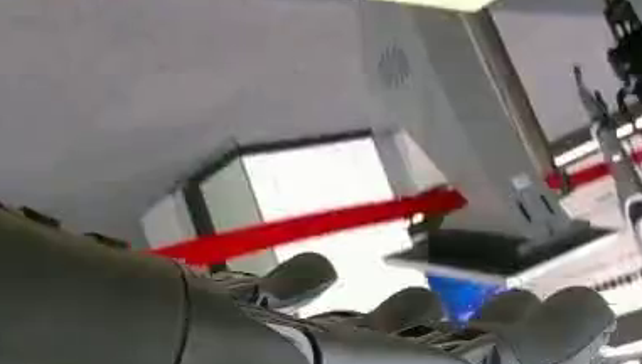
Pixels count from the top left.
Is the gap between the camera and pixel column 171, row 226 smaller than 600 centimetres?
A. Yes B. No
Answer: A
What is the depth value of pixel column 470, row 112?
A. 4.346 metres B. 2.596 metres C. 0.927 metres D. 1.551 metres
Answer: D
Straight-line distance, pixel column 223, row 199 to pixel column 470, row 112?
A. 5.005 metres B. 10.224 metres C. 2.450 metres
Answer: C
